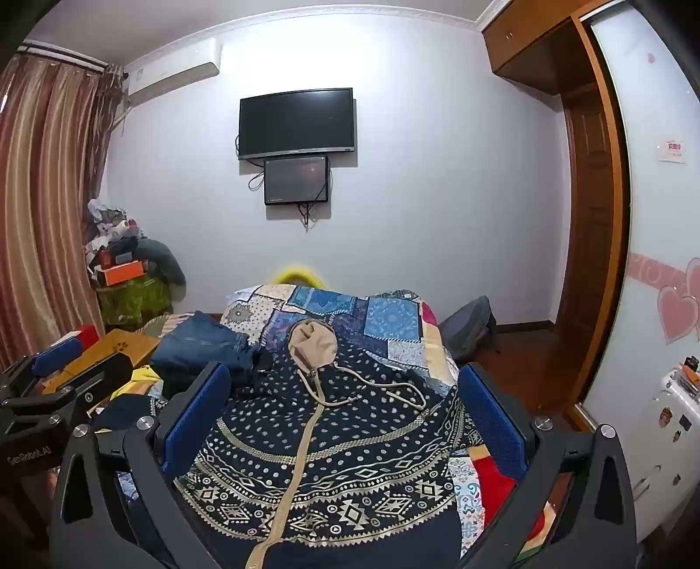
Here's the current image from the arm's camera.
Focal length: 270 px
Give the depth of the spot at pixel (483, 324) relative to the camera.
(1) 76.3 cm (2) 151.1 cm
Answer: (2)
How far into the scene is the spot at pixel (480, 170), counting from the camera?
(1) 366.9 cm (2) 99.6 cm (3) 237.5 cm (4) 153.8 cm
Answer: (4)
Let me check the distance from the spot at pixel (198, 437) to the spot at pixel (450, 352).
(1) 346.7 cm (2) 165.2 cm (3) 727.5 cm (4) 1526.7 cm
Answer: (2)
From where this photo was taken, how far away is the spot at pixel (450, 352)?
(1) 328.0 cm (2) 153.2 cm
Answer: (2)
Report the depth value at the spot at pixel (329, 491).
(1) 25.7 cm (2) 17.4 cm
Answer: (1)
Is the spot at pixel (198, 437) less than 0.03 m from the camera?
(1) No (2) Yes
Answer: (1)
